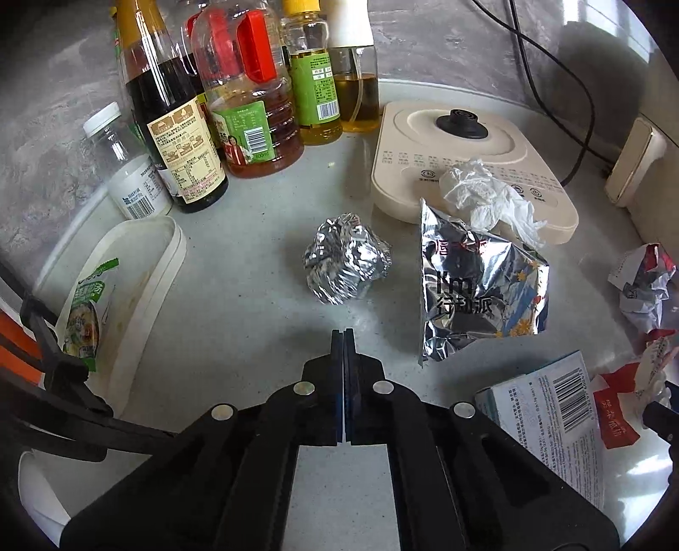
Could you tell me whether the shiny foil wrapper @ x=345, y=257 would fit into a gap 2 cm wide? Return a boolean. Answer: false
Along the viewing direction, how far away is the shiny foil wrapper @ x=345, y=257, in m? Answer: 0.121
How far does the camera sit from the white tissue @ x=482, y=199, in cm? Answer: 11.4
